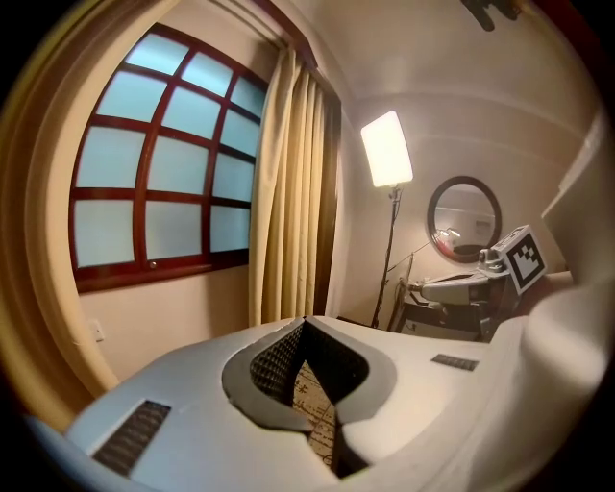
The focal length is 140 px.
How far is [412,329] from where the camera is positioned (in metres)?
1.125

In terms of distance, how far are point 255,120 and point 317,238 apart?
34.01 inches

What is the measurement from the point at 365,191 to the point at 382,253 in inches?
25.15

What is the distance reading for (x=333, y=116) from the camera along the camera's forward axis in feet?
2.952

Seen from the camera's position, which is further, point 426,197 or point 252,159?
point 426,197

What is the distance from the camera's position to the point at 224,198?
635 mm

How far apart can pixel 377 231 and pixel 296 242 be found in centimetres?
93.3

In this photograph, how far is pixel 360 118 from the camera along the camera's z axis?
1.282 meters

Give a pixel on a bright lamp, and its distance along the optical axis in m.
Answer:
[386,148], 0.694 m

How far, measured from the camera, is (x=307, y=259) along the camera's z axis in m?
0.955

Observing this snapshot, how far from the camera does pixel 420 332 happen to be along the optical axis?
1.089 meters

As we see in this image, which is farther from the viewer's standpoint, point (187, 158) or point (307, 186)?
point (307, 186)

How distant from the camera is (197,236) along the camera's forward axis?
553mm

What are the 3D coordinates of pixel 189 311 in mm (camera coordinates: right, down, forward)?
(-522, 319, 524)

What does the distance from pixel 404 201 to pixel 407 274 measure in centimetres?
66.9

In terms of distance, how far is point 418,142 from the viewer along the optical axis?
3.303 feet

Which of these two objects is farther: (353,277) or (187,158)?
(353,277)

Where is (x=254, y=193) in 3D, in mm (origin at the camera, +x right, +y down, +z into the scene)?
(-215, -212, 592)
